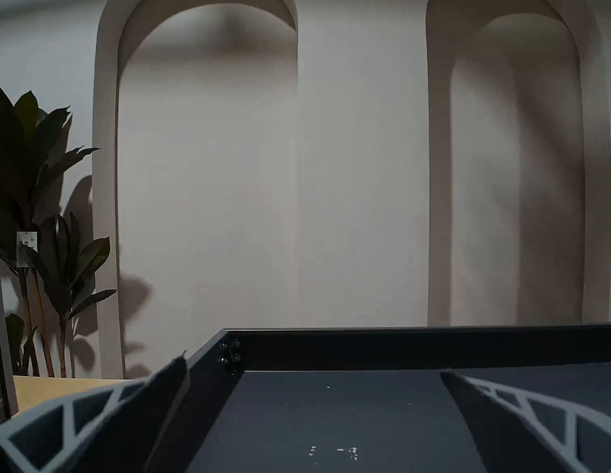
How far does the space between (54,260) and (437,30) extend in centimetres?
182.5

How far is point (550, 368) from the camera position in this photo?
46.5cm

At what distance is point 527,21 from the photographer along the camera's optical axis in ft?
5.510

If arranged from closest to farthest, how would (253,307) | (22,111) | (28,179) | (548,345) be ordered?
(548,345) < (22,111) < (28,179) < (253,307)

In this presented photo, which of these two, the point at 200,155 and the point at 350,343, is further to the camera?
the point at 200,155

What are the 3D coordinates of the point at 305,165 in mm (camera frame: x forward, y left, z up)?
(1491, 0, 270)

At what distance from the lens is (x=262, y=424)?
0.356 m

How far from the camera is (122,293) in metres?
1.692

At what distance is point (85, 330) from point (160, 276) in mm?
369

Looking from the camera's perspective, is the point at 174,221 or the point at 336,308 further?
the point at 174,221

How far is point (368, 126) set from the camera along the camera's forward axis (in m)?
1.489

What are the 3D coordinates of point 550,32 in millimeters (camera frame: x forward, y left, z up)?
(1676, -1124, 963)

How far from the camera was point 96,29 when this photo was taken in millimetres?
1500

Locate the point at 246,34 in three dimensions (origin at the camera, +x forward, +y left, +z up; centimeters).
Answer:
(168.6, 25.4, 87.0)

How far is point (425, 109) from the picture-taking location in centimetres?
148.7

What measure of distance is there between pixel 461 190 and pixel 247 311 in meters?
1.060

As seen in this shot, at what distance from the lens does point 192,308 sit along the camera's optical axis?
1.686 metres

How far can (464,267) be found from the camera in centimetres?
166.5

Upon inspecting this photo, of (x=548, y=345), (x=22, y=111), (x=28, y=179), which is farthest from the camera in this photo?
(x=28, y=179)

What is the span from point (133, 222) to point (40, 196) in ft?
1.236

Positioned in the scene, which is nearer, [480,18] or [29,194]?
[29,194]

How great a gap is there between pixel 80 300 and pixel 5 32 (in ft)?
3.947

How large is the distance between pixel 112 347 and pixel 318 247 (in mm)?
964
